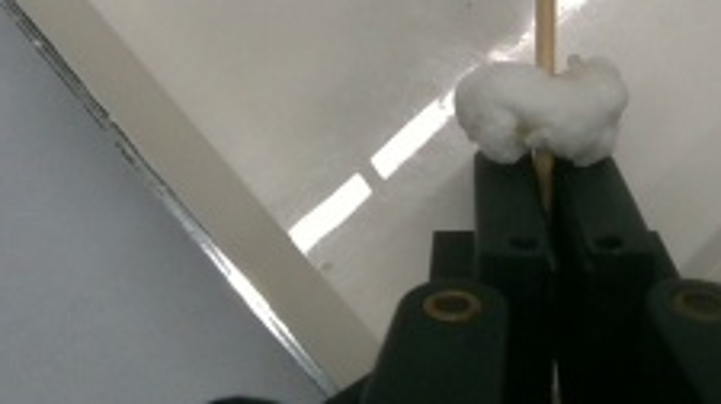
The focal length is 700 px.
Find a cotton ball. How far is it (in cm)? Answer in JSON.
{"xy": [527, 110], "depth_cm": 8.5}
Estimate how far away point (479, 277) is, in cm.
7.6
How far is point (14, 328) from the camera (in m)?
0.10
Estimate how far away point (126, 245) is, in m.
0.11
